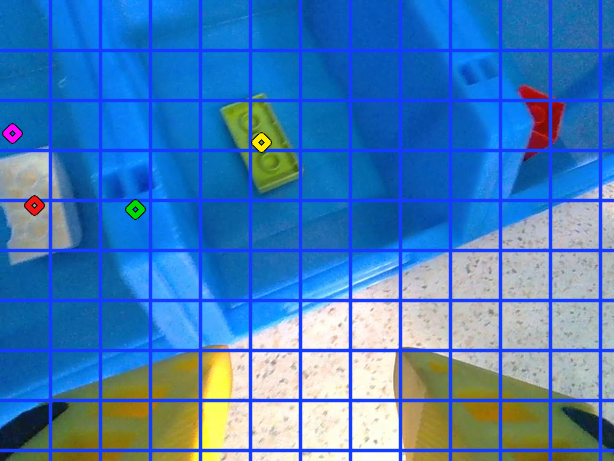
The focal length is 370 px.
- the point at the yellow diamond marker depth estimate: 0.252 m
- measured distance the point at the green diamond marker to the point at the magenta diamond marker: 0.184 m
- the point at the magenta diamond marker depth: 0.244 m
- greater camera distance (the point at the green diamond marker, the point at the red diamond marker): The point at the red diamond marker
